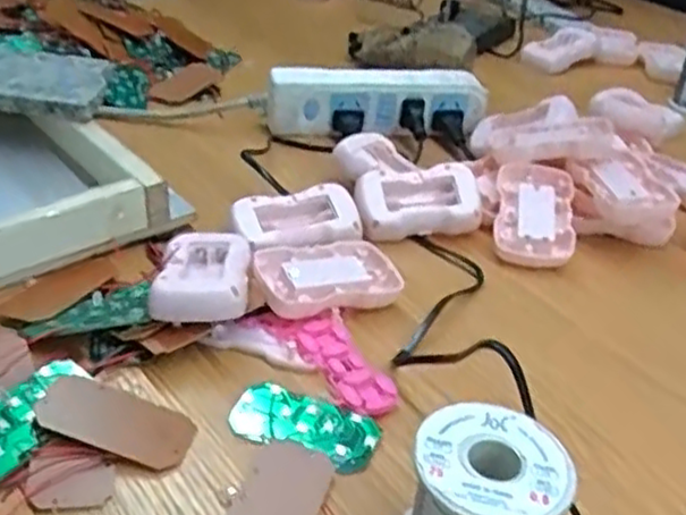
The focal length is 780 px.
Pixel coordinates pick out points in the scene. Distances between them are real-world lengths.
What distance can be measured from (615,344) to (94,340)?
0.992 feet

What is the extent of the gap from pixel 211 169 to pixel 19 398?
407 mm

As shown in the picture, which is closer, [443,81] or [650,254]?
[650,254]

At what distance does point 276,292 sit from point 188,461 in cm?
12.2

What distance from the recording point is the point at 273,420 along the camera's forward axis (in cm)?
39.4

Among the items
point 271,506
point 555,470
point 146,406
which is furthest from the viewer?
point 146,406

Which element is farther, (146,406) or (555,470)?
(146,406)

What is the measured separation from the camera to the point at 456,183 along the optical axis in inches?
22.08

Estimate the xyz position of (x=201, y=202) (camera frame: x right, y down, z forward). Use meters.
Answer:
(-0.140, -0.054, 0.772)

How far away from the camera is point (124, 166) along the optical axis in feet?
1.859

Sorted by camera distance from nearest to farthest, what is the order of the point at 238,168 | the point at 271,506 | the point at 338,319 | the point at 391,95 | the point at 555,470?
the point at 555,470
the point at 271,506
the point at 338,319
the point at 391,95
the point at 238,168

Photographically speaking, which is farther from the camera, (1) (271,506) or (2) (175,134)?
(2) (175,134)

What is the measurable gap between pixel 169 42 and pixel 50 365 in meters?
0.496

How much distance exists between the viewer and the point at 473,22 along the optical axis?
3.226 ft

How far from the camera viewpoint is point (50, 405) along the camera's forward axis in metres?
0.378

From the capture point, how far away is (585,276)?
1.734 feet

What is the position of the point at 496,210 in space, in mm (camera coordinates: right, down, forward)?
(111, -34, 570)

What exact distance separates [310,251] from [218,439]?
152 mm

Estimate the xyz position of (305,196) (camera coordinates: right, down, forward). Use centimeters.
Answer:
(-2.6, -4.2, 54.1)

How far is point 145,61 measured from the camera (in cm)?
76.4

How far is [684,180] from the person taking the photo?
0.637 meters

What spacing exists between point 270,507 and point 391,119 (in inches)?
16.76

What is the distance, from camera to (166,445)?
376mm
